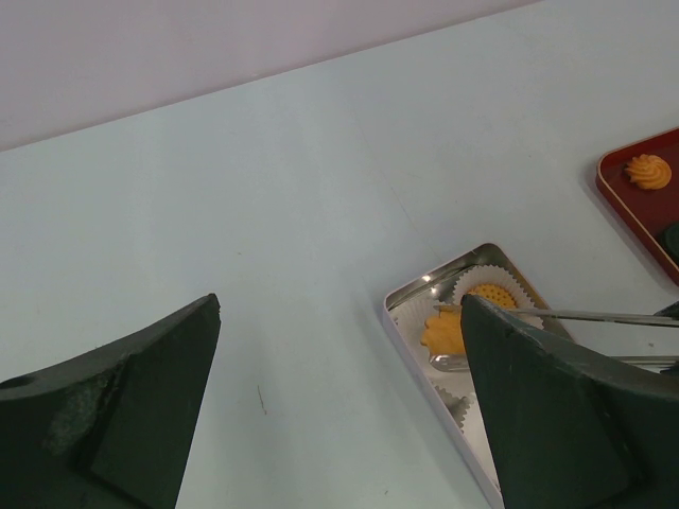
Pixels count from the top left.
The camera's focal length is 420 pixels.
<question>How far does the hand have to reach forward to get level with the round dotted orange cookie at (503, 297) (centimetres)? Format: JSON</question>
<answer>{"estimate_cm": 12.2}</answer>
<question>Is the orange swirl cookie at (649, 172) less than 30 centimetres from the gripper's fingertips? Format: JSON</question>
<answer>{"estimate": false}</answer>
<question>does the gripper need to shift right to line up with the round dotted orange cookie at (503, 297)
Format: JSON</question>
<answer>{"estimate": true}</answer>
